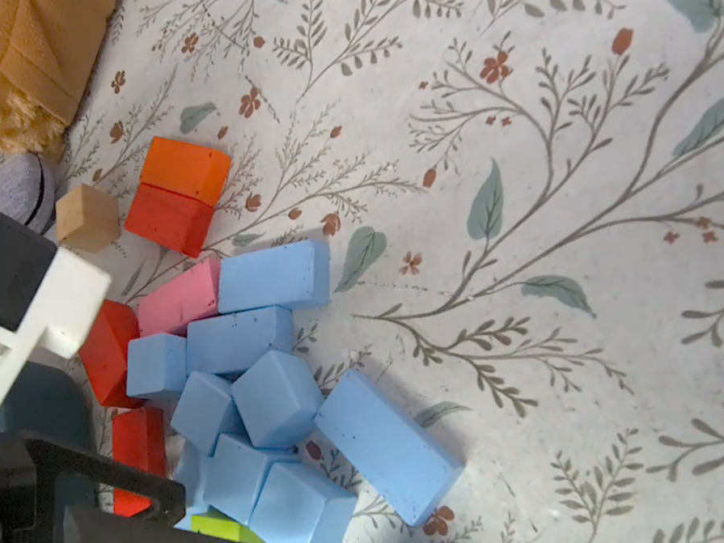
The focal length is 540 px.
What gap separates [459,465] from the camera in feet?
0.704

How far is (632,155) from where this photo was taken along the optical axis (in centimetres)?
22.6

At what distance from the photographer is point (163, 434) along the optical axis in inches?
11.66

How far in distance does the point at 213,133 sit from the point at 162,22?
11.4 cm

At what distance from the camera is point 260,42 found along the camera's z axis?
0.340m

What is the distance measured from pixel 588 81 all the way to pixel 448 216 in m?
0.071

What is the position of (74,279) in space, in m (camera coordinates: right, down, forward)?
(-0.095, 0.002, 0.167)

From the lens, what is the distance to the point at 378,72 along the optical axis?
0.956 feet

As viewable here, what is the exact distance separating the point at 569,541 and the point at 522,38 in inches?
7.61

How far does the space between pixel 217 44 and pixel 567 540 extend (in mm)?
324

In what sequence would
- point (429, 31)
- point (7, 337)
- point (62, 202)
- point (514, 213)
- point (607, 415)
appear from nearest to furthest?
point (7, 337) → point (607, 415) → point (514, 213) → point (429, 31) → point (62, 202)

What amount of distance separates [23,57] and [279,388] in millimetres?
280

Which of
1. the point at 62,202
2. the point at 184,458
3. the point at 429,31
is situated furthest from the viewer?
the point at 62,202

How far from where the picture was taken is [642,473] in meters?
0.195

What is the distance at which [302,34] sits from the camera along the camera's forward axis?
1.063 ft

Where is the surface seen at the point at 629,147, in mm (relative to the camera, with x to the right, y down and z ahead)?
(98, -42, 227)

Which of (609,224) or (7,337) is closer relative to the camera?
(7,337)

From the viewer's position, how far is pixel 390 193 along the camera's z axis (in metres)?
0.271

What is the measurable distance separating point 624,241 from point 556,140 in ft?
0.159

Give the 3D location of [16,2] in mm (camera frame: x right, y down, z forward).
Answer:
(-219, -157, 331)

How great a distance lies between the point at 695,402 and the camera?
0.195m

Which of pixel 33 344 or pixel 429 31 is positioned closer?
pixel 33 344

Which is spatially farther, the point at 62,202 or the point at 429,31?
the point at 62,202
